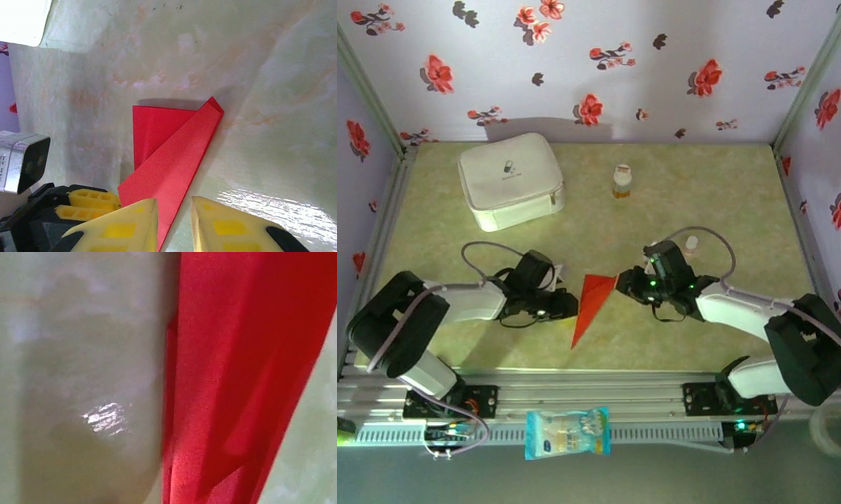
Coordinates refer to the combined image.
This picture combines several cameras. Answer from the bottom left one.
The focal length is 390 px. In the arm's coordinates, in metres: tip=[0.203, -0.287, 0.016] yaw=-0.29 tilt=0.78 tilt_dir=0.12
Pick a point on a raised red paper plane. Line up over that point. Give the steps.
Raised red paper plane: at (260, 288)
Spot straight below the gripper: (150, 491)
Error right in the picture ≈ 0.036 m
Error up in the picture ≈ 0.050 m
Picture right, in the arm's axes = (cos(yaw), sin(yaw)) = (cos(-0.29), sin(-0.29)) = (0.958, -0.286)
Picture up, in the arm's axes = (-sin(yaw), cos(yaw)) = (0.286, 0.958)
Move = error right · picture right + error up · picture up = 0.036 · (0.958, -0.286) + 0.050 · (0.286, 0.958) = (0.049, 0.038) m
Target = tip + move = (0.203, -0.287) + (0.049, 0.038) = (0.252, -0.249) m
Length of the move = √(0.049² + 0.038²) = 0.062 m
Lined up to begin with (within 0.02 m)? 0.062 ≥ 0.02, so no
